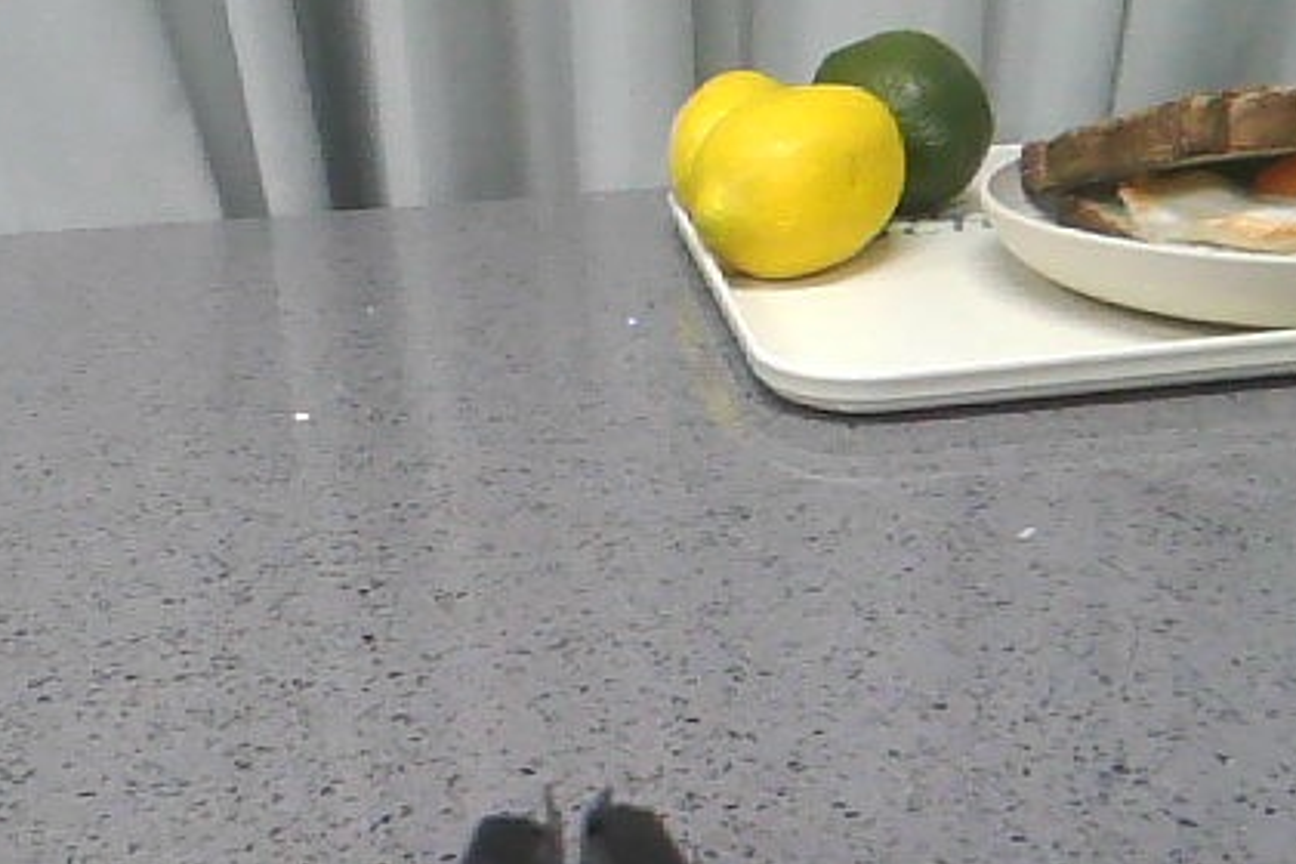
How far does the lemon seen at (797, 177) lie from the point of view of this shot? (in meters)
0.495 m
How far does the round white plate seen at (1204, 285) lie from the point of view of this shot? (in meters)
0.425 m
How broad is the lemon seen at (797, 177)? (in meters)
0.073 m
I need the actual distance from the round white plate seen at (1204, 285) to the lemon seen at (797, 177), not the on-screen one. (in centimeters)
13.3 cm
